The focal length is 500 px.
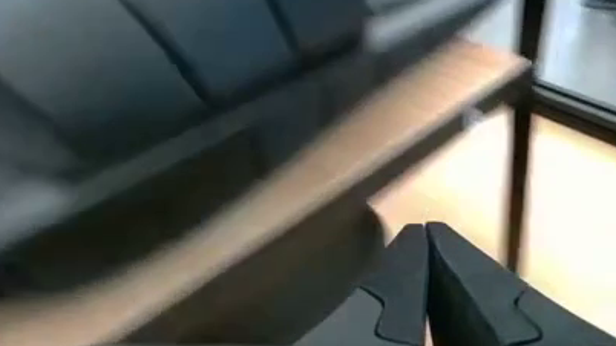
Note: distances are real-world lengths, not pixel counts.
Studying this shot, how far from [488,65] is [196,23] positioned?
4.61 inches

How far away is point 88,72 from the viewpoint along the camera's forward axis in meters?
0.125

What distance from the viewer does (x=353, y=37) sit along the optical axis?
16.0 cm

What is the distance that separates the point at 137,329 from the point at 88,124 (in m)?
0.054

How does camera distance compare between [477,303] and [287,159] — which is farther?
[287,159]

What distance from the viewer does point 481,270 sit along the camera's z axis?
0.250 feet

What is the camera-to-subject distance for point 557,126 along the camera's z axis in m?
0.355

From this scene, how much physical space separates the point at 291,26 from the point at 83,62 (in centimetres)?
5.5

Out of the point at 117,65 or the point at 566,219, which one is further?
the point at 566,219

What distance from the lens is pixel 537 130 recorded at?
1.156 ft

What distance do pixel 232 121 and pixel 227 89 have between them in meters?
0.011

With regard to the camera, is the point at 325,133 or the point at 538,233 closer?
the point at 325,133

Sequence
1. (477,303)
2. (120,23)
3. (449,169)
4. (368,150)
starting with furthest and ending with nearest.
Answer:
1. (449,169)
2. (368,150)
3. (120,23)
4. (477,303)

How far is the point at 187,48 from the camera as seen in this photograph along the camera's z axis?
13.3cm

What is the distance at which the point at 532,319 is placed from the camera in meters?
0.060

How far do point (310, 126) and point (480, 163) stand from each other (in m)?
0.212

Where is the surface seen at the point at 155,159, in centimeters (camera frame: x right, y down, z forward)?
(-4.1, -0.4, 14.0)

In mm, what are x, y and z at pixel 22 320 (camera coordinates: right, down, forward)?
(-75, 39, 144)

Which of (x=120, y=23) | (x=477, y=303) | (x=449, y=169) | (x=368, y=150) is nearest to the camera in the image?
(x=477, y=303)

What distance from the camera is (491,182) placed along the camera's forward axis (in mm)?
324

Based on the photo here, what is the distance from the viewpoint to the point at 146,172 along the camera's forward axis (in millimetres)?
139

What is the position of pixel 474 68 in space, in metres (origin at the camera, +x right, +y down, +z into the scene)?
(0.067, -0.042, 0.190)
